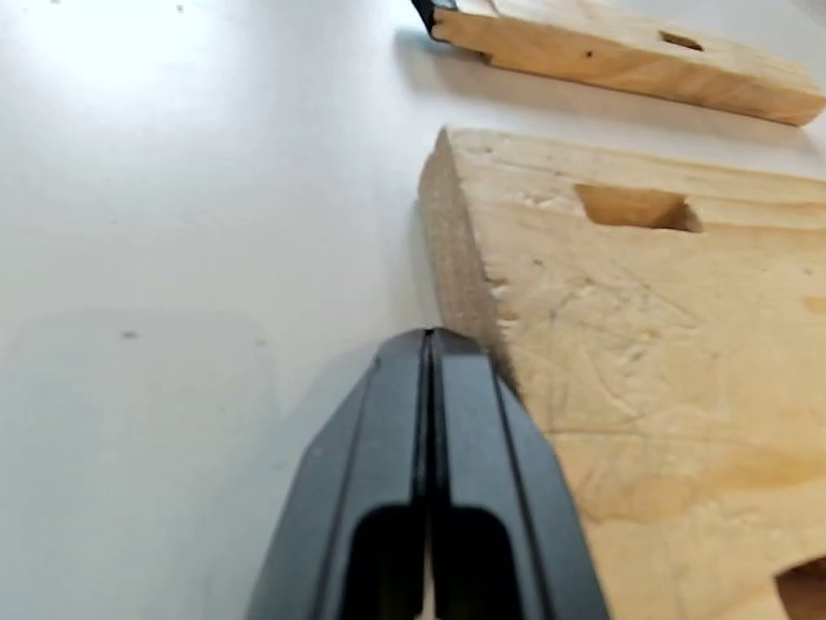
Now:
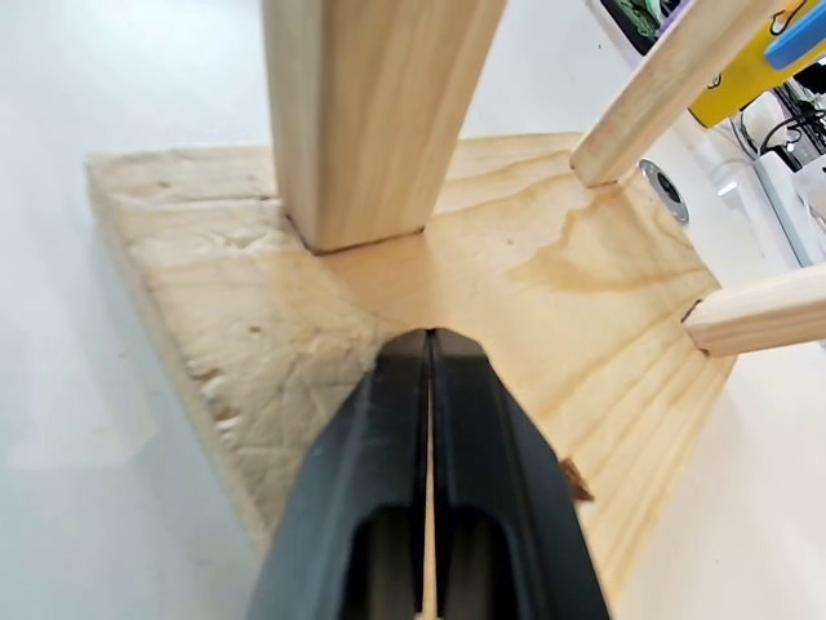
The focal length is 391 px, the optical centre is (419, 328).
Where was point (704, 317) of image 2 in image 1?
out of view
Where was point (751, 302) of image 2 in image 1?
out of view
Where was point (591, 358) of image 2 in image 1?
out of view
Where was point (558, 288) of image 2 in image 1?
out of view
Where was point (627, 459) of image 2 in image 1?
out of view
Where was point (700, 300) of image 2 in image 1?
out of view
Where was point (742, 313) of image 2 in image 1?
out of view
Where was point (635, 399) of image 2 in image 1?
out of view
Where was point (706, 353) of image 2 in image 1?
out of view
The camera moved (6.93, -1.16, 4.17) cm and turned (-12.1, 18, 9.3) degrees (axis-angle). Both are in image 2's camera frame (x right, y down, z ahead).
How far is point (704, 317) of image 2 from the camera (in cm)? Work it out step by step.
Match in image 1: out of view, so can't triangulate
Estimated depth: about 18.1 cm
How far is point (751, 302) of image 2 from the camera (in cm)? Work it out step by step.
Match in image 1: out of view, so can't triangulate
Estimated depth: about 17.3 cm
